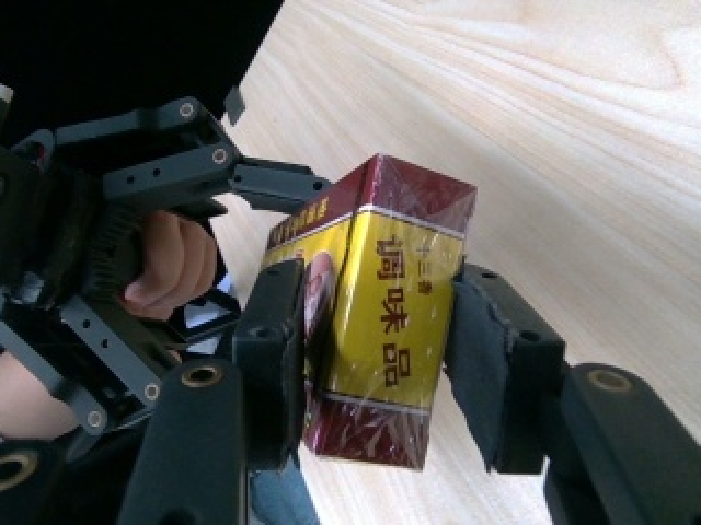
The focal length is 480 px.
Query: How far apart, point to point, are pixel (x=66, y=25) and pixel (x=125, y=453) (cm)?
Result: Approx. 99.7cm
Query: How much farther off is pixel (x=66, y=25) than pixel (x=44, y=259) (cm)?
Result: Approx. 65.7cm
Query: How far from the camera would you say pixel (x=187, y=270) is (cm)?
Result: Approx. 21.5cm
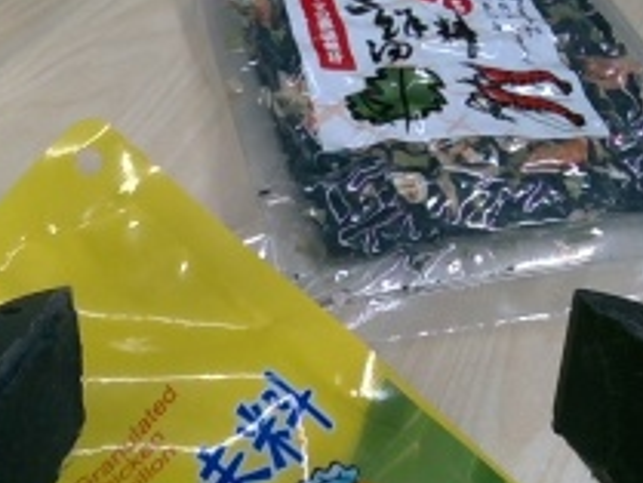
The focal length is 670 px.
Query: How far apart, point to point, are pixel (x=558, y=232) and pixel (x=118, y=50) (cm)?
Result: Approx. 16.5cm
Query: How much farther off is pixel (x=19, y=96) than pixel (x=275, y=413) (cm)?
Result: Approx. 7.4cm
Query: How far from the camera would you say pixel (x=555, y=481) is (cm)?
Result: Approx. 17.1cm
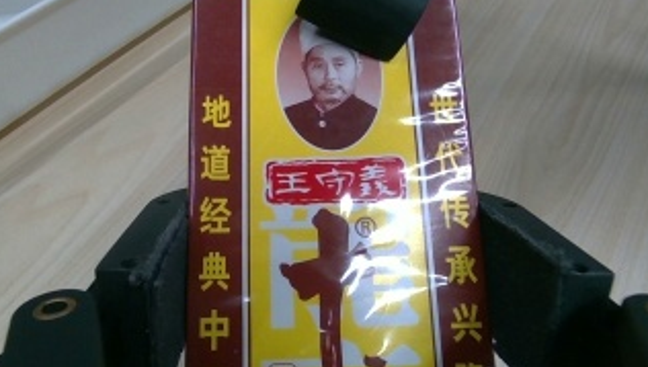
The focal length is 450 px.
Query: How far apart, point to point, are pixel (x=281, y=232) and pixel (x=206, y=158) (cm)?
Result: Approx. 1.9cm
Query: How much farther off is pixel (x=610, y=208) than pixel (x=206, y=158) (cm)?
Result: Approx. 13.0cm
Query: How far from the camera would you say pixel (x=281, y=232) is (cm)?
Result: Approx. 7.5cm
